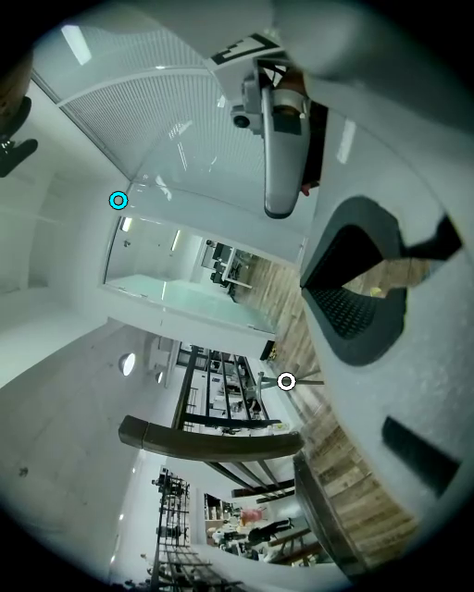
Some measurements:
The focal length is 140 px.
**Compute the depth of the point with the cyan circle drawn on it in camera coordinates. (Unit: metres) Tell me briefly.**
Approximately 1.23 meters.

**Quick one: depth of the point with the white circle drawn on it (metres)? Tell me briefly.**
0.50 meters, roughly.

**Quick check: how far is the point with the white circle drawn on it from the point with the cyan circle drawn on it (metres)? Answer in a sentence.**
That's roughly 2.32 meters.

